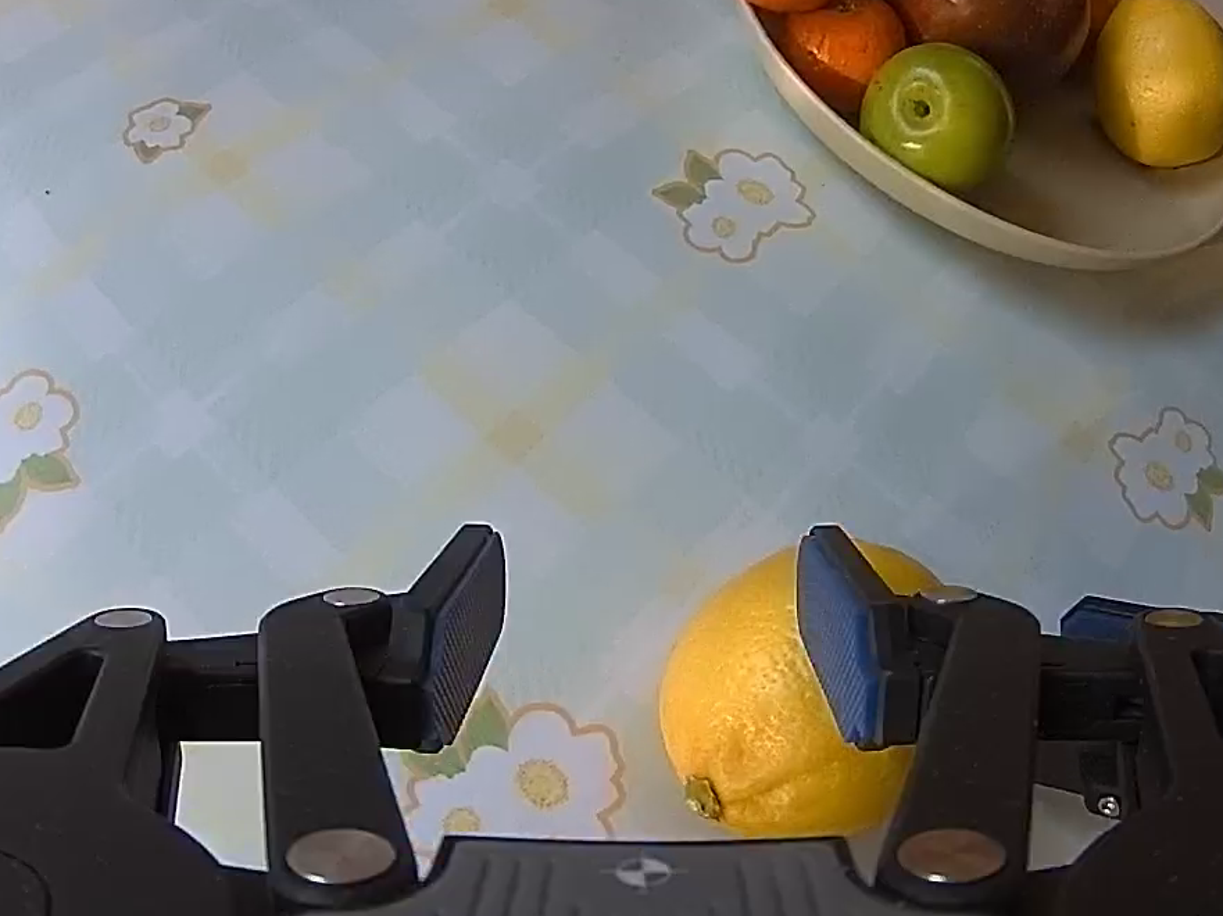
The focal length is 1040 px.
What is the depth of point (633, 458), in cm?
23.9
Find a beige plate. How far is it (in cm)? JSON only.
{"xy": [1070, 201], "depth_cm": 32.2}
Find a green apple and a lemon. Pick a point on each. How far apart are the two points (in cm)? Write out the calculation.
Green apple: at (940, 107), depth ~ 27.2 cm
Lemon: at (1164, 64), depth ~ 31.2 cm
Offset across the image ~ 9.7 cm
Depth offset = 31.2 - 27.2 = 4.0 cm
Distance = sqrt(offset across the image**2 + depth offset**2) = sqrt(9.7**2 + 4.0**2) = 10.5 cm
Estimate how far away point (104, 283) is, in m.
0.232
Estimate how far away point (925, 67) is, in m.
0.276
